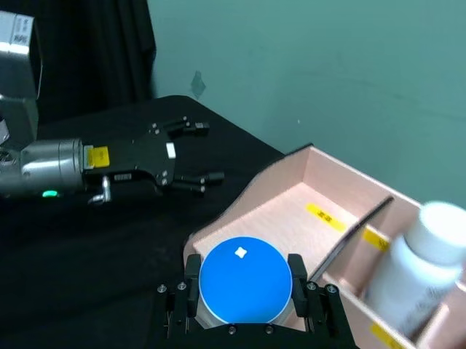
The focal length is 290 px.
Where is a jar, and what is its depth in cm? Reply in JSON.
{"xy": [246, 285], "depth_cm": 14.2}
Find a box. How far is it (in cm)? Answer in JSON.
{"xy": [291, 197], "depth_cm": 35.3}
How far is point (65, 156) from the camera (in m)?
0.286
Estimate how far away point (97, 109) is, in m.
0.957
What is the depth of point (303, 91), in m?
0.502
